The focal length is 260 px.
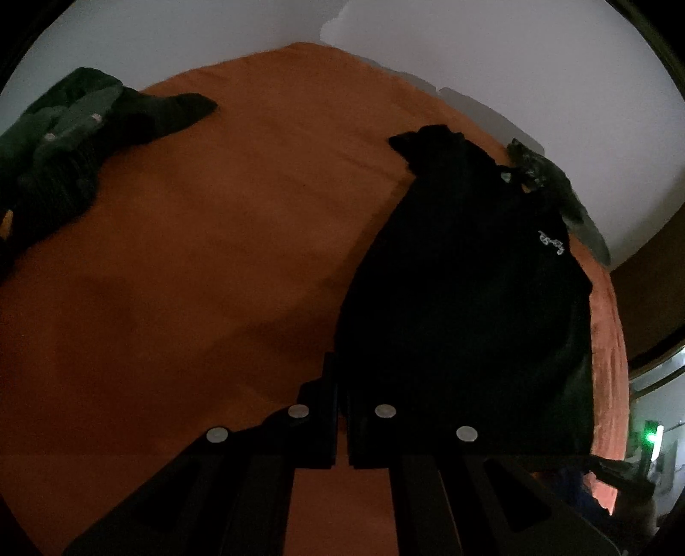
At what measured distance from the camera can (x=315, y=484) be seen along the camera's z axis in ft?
0.42

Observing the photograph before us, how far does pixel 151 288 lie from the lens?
0.502 feet

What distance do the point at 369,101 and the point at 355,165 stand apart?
27.0 cm

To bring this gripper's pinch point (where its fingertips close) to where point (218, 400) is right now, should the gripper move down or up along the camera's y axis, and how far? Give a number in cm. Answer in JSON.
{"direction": "down", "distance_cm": 3.3}

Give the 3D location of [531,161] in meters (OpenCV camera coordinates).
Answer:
(0.481, -0.324, 0.483)

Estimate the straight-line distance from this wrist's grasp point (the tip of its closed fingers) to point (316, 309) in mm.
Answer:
65

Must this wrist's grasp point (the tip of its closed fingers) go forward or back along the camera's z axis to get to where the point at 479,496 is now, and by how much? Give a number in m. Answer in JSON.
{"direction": "back", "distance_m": 0.087}

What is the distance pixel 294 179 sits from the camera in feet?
0.82

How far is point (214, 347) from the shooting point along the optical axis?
0.499 ft

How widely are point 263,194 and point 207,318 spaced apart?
129 millimetres

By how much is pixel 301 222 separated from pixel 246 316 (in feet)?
0.32

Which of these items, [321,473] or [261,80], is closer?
[321,473]

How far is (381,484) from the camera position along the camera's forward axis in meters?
0.14

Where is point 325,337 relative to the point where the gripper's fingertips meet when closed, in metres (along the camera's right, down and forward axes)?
(-0.011, -0.001, 0.050)

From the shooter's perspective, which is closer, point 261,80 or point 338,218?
point 338,218

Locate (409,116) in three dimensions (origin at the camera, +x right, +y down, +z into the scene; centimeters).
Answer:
(14.0, -35.4, 44.7)

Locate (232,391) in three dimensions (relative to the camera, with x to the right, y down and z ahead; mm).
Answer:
(-67, 62, 143)

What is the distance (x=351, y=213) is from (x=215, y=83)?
0.41m

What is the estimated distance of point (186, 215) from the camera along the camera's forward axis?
0.625ft

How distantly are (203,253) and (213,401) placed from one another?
0.355 feet

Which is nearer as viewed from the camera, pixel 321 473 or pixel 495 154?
pixel 321 473

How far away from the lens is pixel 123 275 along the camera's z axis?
148mm

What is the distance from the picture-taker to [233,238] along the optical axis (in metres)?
0.20

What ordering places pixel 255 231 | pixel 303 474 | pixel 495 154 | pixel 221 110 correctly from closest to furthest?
pixel 303 474 < pixel 255 231 < pixel 221 110 < pixel 495 154

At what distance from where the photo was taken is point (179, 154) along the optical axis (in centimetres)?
22.3

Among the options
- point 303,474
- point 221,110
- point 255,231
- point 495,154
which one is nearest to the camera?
point 303,474

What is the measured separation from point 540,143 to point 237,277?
104.9 cm
